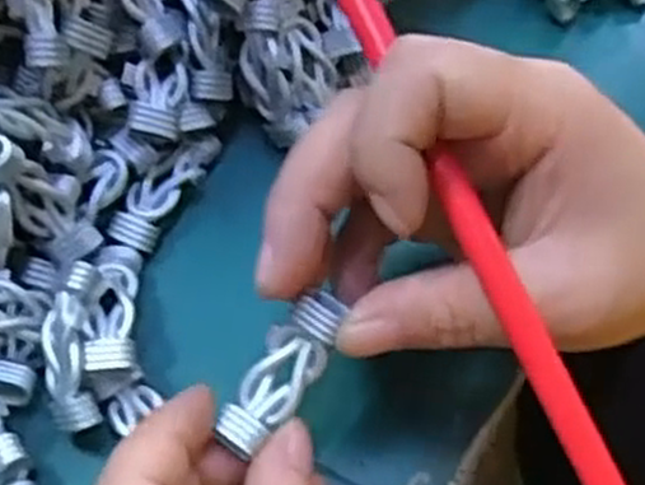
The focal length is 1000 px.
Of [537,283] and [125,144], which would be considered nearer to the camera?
[537,283]

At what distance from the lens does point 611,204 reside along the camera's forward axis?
0.24 metres

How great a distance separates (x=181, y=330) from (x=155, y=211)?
0.04 meters

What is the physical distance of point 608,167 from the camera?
235 millimetres

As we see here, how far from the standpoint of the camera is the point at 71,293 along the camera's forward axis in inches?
10.77

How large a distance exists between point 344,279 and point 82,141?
0.292ft

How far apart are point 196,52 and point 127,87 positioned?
0.076 feet

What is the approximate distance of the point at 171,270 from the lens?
30.7 cm

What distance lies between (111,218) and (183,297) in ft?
0.10

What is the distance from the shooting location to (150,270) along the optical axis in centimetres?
30.5

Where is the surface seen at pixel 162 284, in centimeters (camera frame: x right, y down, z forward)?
(-4.8, 1.3, 30.4)

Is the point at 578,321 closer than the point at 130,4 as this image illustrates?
Yes

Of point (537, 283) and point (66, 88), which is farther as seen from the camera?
point (66, 88)

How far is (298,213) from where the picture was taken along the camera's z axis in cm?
23.7

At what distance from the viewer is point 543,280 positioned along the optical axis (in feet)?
0.77

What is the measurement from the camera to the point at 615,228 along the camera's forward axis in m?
0.24

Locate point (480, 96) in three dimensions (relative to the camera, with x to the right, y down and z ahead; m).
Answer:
(0.035, -0.032, 0.221)

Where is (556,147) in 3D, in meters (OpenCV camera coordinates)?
(0.054, -0.022, 0.230)

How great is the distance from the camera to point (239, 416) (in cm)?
24.6

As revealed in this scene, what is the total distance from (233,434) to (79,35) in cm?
12.1

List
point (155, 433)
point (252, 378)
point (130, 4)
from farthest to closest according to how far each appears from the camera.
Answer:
point (130, 4) → point (252, 378) → point (155, 433)

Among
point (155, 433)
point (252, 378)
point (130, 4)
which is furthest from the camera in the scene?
point (130, 4)

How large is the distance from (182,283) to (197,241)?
0.01 m
